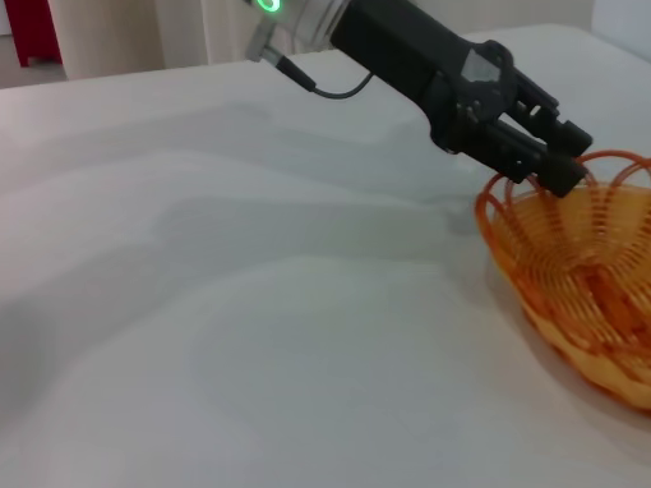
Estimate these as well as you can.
In this image, which is closer: the beige bin at <97, 14> or the surface at <365, 321>?
Answer:
The surface at <365, 321>.
Measure the straight-line distance from the surface at <314, 465> to the beige bin at <97, 14>. No need to be exact.
Answer:
Around 187 centimeters.
Not the pixel distance, the real one: how far is the surface at <31, 438> from the surface at <365, 321>? No need to be exact.
Answer:
I'd say 15 centimeters.
The surface at <55, 73> and the surface at <234, 203>: which is further from the camera?
Answer:
The surface at <55, 73>.
Is the surface at <314, 465> or the surface at <438, 55> the nearer one?
Answer:
Going with the surface at <314, 465>.
Give the depth of the surface at <12, 446> relative to the camera. No need to be exact.
Answer:
Roughly 31 centimeters.
Can you tell how far the surface at <31, 438> is from the camera? No need to be exact.
Answer:
It's about 31 centimeters away.
